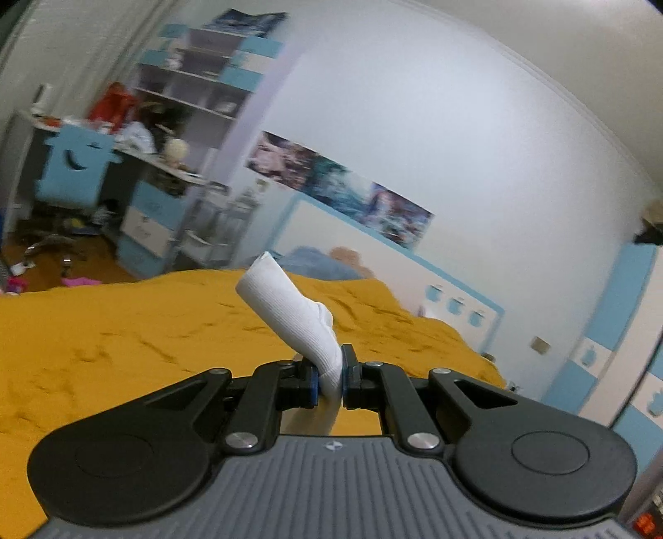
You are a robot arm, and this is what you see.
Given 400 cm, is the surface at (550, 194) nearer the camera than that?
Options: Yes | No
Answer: Yes
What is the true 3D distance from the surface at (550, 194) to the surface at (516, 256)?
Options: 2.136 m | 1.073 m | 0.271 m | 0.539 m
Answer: 0.539 m
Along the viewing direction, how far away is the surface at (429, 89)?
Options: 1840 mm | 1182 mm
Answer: 1840 mm
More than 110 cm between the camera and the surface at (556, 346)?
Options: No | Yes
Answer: Yes
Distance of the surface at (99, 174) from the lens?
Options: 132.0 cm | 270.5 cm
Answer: 132.0 cm
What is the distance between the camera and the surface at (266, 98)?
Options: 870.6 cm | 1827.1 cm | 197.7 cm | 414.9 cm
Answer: 197.7 cm
